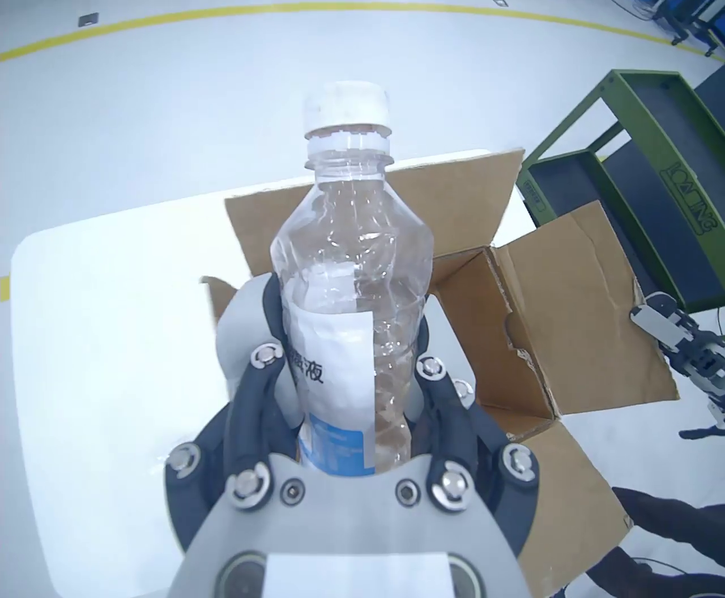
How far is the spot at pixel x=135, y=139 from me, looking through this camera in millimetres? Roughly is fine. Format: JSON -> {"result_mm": 1129}
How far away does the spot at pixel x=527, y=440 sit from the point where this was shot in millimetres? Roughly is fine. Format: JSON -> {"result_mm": 287}
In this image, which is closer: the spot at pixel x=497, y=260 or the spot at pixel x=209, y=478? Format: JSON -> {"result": "spot at pixel x=209, y=478"}
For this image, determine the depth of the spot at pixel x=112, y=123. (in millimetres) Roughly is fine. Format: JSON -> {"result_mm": 1130}
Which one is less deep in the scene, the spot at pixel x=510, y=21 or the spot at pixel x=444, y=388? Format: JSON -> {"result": "spot at pixel x=444, y=388"}
